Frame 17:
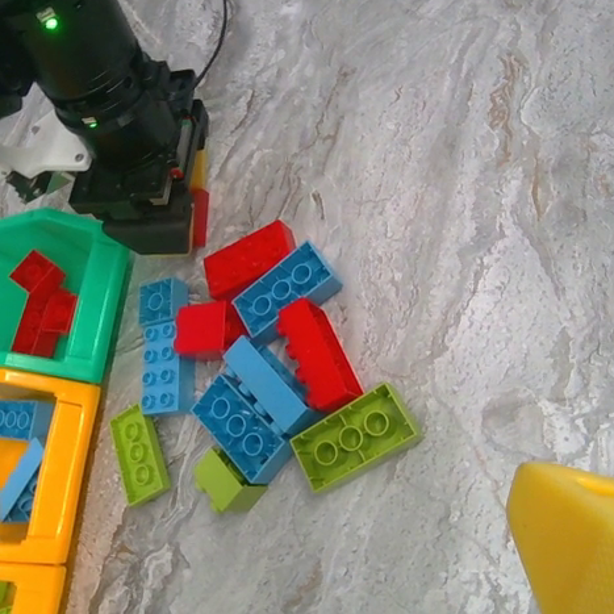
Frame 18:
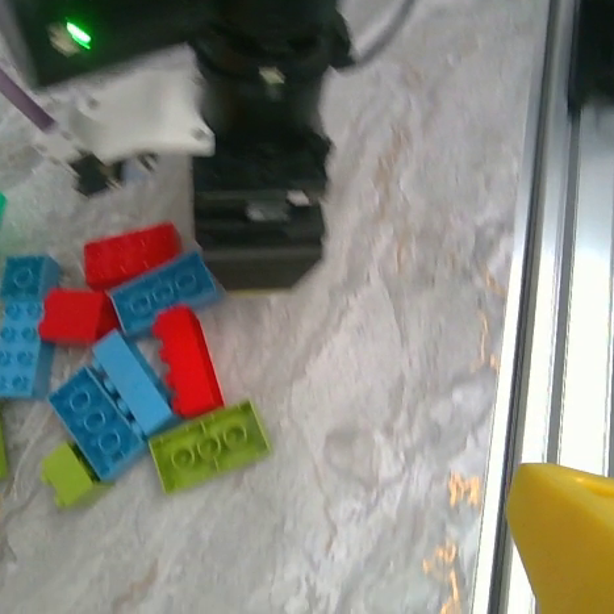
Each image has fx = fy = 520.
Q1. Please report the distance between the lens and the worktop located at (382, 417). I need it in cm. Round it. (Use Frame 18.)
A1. That's 30 centimeters.

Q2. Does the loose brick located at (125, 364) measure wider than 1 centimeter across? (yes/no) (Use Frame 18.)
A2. yes

